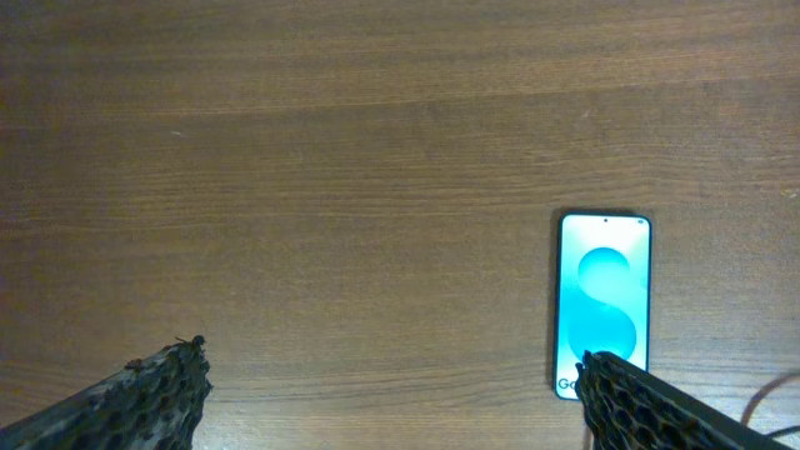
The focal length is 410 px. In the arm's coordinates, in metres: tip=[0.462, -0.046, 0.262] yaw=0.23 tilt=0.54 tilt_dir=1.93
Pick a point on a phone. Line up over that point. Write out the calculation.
Phone: pixel (604, 239)
Spot straight below the gripper: (422, 287)
Error right in the image: about 0.155 m
Error up in the image: about 0.043 m
Image right, in the arm's axes = (cos(yaw), sin(yaw)) = (cos(0.23), sin(0.23)) = (0.974, 0.228)
Image up, in the arm's axes = (-sin(yaw), cos(yaw)) = (-0.228, 0.974)
Move = error right * image right + error up * image up = 0.155 * (0.974, 0.228) + 0.043 * (-0.228, 0.974) = (0.141, 0.077) m
Target = tip + move = (0.462, -0.046) + (0.141, 0.077) = (0.603, 0.031) m
Length of the move = sqrt(0.141^2 + 0.077^2) = 0.161 m
Lined up before the move (within 0.02 m)? 0.161 >= 0.02, so no
